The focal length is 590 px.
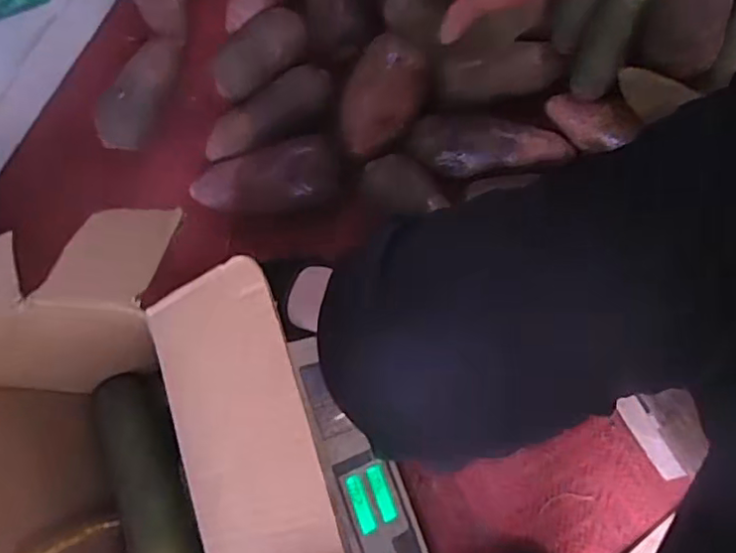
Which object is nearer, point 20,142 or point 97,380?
point 97,380

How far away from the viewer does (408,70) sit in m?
0.676

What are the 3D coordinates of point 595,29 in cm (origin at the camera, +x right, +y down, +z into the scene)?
(24.8, -27.0, 64.3)

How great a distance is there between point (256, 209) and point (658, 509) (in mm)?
559

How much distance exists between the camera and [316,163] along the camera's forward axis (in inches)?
26.56

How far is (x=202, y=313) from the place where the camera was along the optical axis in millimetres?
290

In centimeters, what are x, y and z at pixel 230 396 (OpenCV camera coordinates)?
(-6.5, 5.7, 28.0)

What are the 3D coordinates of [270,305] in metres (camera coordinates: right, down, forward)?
(-0.043, 0.013, 0.262)

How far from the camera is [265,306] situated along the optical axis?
0.864 feet

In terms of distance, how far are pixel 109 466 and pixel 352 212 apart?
360 mm

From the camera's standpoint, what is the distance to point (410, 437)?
0.908ft

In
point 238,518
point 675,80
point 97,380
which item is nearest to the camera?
point 238,518

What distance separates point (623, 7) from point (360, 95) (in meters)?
0.297

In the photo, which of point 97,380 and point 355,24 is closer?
point 97,380

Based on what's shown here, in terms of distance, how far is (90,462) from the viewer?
0.442 m

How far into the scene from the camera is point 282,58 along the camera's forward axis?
68.0 centimetres

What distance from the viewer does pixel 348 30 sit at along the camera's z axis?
2.255 ft

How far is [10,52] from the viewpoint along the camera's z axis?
0.689 m

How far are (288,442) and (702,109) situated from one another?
34.6cm

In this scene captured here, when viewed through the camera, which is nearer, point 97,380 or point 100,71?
point 97,380

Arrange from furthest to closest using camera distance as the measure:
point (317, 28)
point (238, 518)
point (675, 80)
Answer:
point (317, 28)
point (675, 80)
point (238, 518)

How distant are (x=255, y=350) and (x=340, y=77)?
48.8 centimetres

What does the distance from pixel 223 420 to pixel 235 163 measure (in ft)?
1.499
